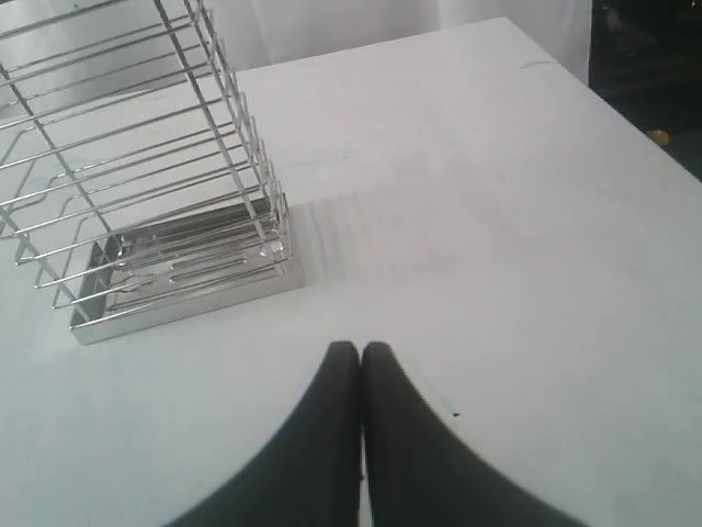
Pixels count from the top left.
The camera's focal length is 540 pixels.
Which is nearer to the camera, would you say: the point at (x=59, y=136) or the point at (x=572, y=402)?
point at (x=572, y=402)
Which lies at a shorter distance from the camera: the point at (x=431, y=154) or the point at (x=94, y=452)?
point at (x=94, y=452)
Need to know if the point at (x=477, y=43) is further from the camera than the point at (x=337, y=325).
yes
Is the gap between the camera and the point at (x=573, y=428) smaller than 0.14 m?
no
Measure the straight-line distance from the point at (x=94, y=452) to the point at (x=572, y=402). Give it in m. Roughly is fine. Number only.
0.26
